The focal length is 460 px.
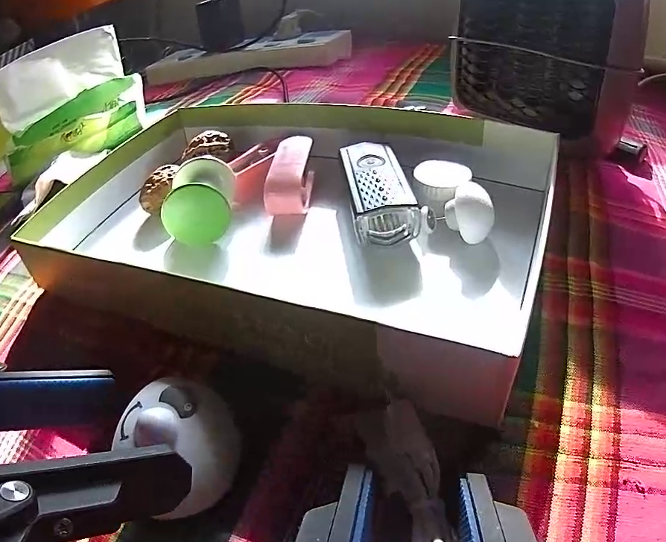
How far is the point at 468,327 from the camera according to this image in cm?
15.5

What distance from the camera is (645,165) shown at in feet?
0.80

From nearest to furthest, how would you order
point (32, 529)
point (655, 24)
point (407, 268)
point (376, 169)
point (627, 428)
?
point (32, 529)
point (627, 428)
point (407, 268)
point (376, 169)
point (655, 24)

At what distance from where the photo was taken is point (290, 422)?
139 millimetres

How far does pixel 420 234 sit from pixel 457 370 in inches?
3.73

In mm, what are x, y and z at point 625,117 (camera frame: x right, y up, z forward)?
(158, 95, 212)

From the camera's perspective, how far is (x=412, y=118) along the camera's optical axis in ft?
0.75

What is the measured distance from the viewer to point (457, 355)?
111 millimetres

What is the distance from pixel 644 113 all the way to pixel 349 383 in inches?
14.48

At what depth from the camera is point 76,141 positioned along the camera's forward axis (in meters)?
0.34

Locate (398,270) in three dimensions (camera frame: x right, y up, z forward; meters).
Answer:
(0.026, 0.000, 0.183)

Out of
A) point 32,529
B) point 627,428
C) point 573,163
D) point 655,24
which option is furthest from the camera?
point 655,24

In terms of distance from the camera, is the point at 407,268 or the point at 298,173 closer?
the point at 407,268

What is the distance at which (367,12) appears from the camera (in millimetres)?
549

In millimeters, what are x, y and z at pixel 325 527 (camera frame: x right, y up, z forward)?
(-3, -51, 83)

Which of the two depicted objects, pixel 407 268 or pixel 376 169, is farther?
pixel 376 169

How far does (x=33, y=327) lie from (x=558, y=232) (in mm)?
262

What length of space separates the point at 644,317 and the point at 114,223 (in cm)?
27.5

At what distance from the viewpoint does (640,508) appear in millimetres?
96

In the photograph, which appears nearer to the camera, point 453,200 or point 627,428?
point 627,428

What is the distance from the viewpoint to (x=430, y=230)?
19.7 centimetres

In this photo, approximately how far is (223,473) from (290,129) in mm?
200

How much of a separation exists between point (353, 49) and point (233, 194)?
354 millimetres
